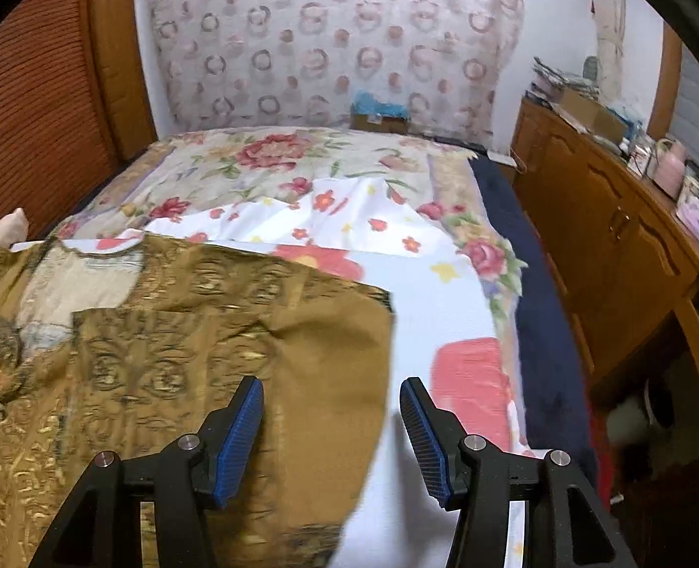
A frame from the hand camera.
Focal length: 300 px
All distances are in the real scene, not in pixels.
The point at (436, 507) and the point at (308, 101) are 1.925 m apart.
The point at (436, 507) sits 0.099 m from the camera.
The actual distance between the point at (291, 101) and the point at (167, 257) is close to 1.799 m.
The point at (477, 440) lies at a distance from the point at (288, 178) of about 0.873 m.
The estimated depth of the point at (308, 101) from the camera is 1.592 m.
